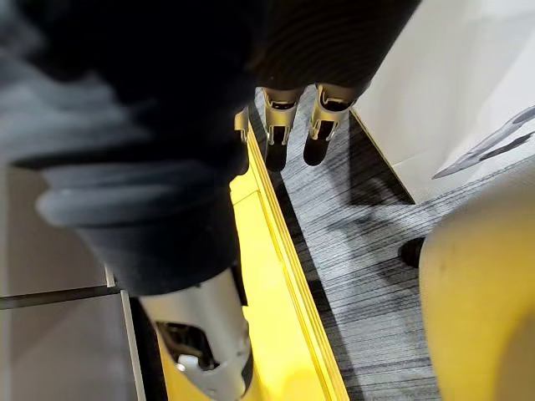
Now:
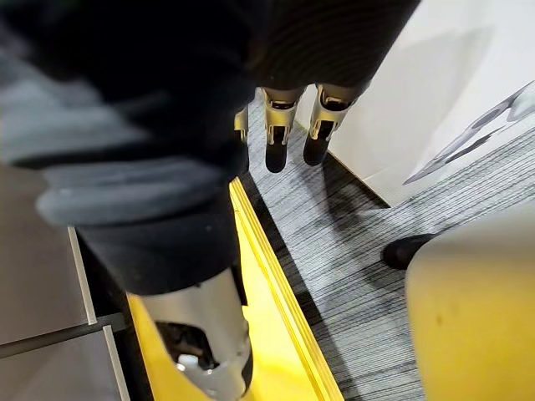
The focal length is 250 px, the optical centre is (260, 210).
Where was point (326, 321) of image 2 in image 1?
[334, 310]
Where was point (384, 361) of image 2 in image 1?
[388, 355]
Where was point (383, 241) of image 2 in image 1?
[403, 238]
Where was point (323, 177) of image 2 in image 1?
[348, 167]
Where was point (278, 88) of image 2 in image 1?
on the gripper
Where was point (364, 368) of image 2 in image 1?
[367, 360]
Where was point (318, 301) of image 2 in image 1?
[328, 290]
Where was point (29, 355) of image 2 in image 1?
[51, 307]
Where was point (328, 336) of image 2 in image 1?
[334, 325]
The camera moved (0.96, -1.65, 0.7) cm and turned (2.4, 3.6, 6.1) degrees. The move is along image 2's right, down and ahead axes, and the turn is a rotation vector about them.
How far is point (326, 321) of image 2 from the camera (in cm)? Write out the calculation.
Match in image 1: (334, 310)
Lens distortion: small
Corrected for the turn = (334, 310) rotated by (-2.4, -3.6, -6.1) degrees = (329, 313)
Parallax in y = 313 − 321 = -8 px, too small to triangulate
Depth ≈ 60.0 cm
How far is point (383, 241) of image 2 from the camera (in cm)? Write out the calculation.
Match in image 1: (403, 238)
Lens distortion: small
Corrected for the turn = (403, 238) rotated by (-2.4, -3.6, -6.1) degrees = (386, 233)
Parallax in y = 233 − 241 = -8 px, too small to triangulate
Depth ≈ 54.1 cm
